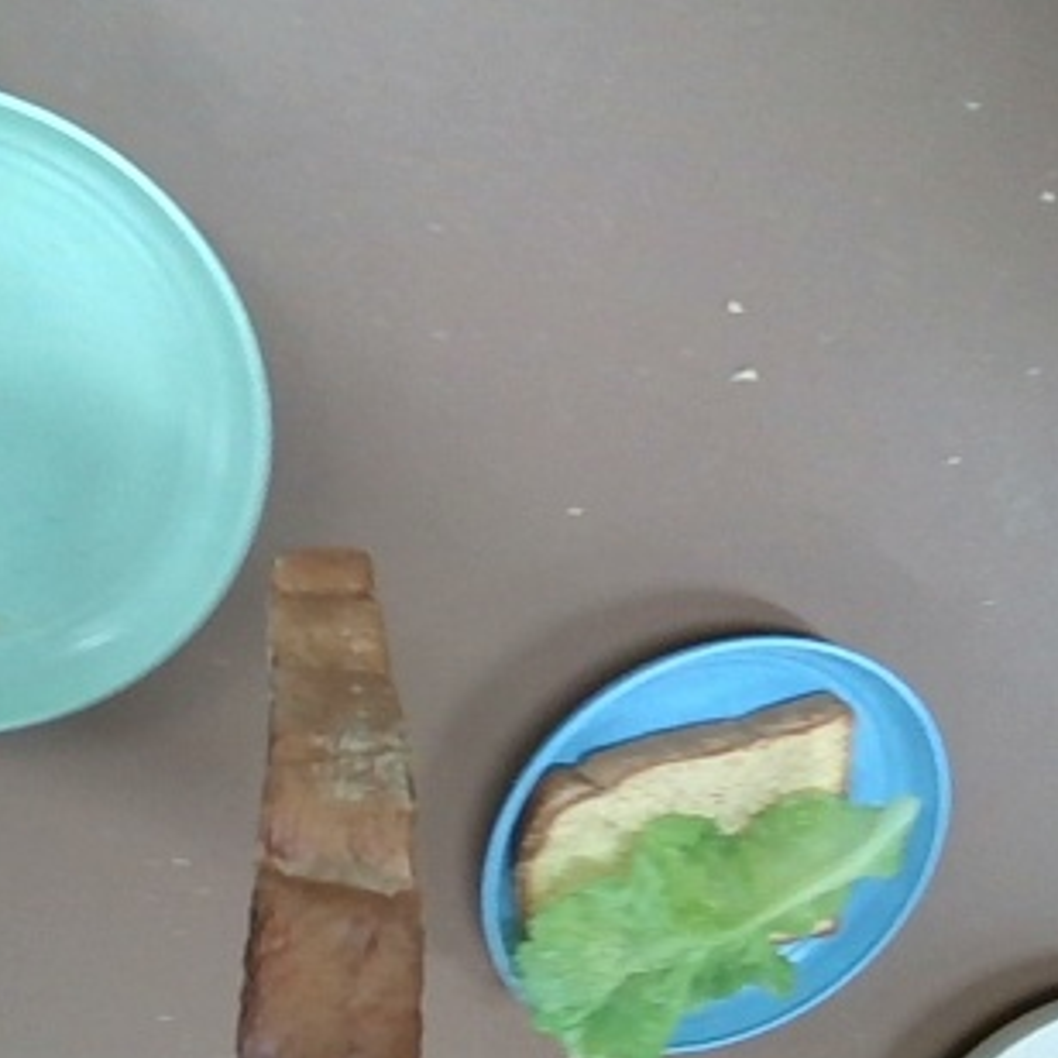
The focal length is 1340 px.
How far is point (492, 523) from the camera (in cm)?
46.8
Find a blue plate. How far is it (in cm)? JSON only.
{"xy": [736, 674], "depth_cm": 51.3}
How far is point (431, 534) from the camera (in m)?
0.463
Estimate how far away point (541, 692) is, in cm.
50.4
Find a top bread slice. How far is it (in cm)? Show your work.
Location: (729, 767)
Edge pixels: (520, 850), (852, 719)
Size in pixels = √((852 − 520)² + (850 − 719)²) = 357 px
Real size ≈ 13.9 cm
Distance from the camera = focal length × real size / size in pixels = 1340 × 13.9 / 357 = 52.2 cm
